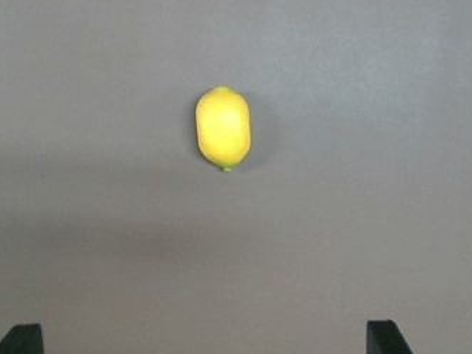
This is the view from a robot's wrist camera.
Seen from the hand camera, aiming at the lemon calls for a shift up.
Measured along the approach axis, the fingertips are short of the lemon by 41 cm.
